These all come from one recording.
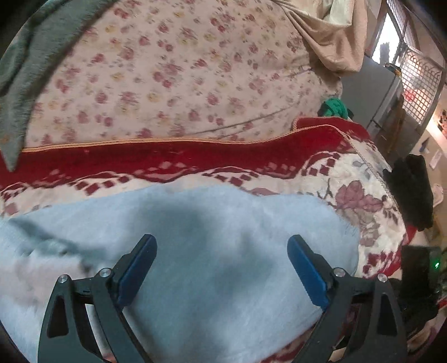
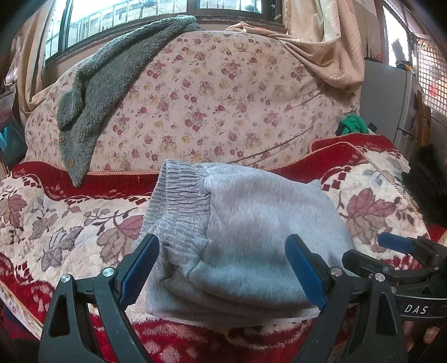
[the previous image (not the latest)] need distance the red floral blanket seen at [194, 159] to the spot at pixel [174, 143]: My estimate is 6.0 cm.
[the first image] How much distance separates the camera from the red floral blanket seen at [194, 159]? Roughly 37.2 cm from the viewpoint.
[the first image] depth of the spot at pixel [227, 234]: 18.5 cm from the camera.
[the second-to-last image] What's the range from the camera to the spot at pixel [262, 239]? I'd estimate 18.6 cm.
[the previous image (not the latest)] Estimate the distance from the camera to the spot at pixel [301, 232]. That's 19.7 cm.
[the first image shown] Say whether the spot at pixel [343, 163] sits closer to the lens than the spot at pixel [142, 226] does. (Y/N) N.
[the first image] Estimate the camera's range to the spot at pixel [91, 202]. It's about 17.4 cm away.
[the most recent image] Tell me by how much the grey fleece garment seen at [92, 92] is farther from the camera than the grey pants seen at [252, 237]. Depth difference is 23.7 cm.
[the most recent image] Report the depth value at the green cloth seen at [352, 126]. Depth: 51.8 cm.
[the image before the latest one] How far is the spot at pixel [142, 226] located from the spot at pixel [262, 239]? Roughly 13.7 cm in a straight line.
